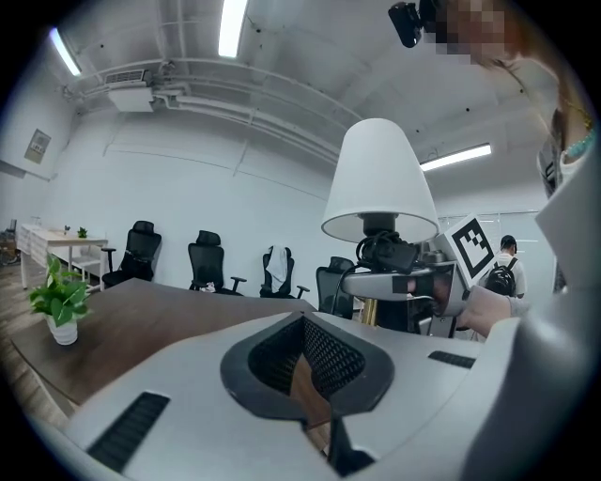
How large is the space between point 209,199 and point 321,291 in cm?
194.7

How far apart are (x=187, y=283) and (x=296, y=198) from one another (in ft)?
7.018

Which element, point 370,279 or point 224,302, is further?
point 224,302

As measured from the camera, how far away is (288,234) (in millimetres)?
2271

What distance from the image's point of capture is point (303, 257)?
236.0cm

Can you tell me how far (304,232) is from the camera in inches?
93.71

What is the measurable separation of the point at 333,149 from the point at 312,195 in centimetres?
85.4

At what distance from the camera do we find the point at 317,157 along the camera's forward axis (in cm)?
256.1

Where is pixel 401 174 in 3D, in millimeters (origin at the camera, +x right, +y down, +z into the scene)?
(111, -75, 128)

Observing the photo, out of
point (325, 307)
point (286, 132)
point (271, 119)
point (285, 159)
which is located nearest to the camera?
point (325, 307)

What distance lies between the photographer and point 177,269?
161.9cm

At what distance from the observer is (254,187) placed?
207.7 centimetres

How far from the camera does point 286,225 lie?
2.264 metres

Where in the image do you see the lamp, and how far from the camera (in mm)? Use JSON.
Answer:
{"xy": [377, 182], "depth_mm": 133}

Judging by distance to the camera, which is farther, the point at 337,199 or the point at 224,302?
the point at 224,302

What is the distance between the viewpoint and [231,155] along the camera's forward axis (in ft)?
6.319

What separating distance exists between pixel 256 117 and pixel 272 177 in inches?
36.49

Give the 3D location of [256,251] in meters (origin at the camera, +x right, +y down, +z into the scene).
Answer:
(-0.655, 0.140, 2.071)
